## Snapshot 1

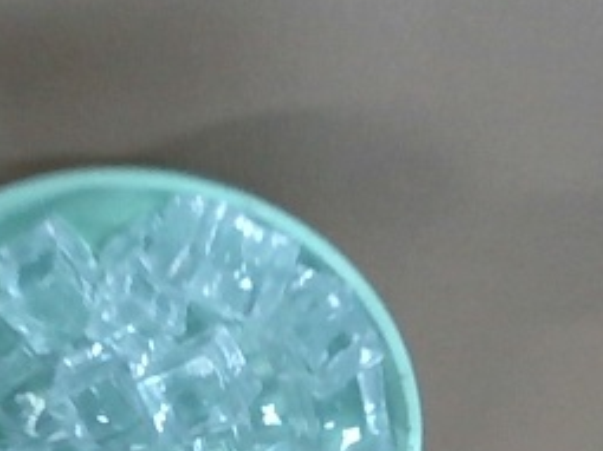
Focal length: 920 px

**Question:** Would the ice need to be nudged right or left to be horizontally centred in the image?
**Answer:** Right.

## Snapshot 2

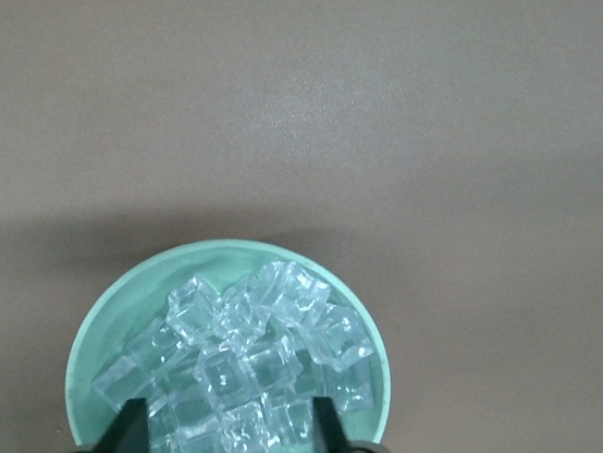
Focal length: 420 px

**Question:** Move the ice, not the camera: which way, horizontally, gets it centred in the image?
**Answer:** Right.

